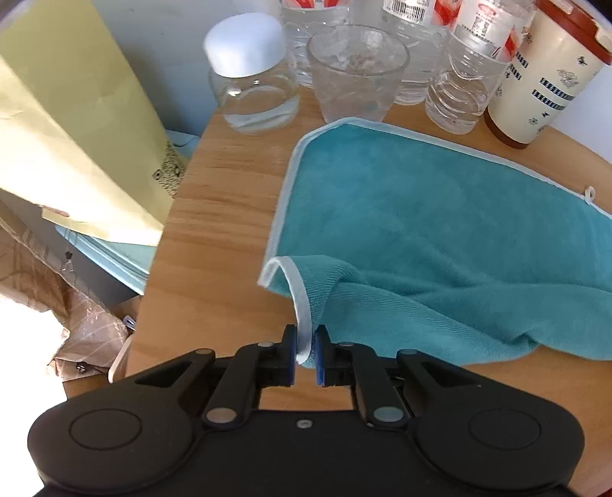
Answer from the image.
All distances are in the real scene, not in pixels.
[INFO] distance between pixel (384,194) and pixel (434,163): 6.0 cm
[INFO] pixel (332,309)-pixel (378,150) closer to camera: pixel (332,309)
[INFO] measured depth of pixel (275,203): 22.8 cm
